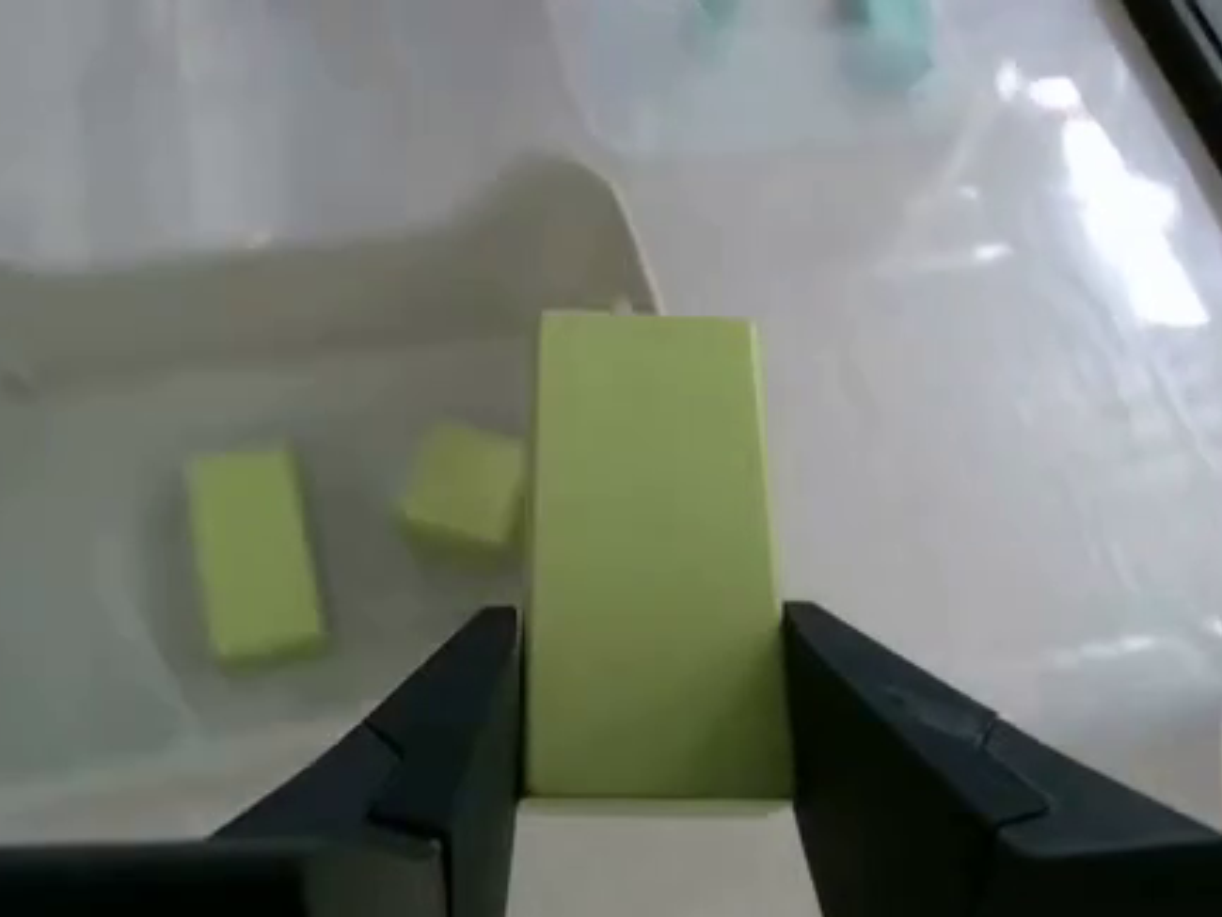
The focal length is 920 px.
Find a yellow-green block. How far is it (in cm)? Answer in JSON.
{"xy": [653, 650], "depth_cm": 9.8}
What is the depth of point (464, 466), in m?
0.256
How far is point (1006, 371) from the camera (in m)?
0.336
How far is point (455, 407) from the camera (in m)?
0.294
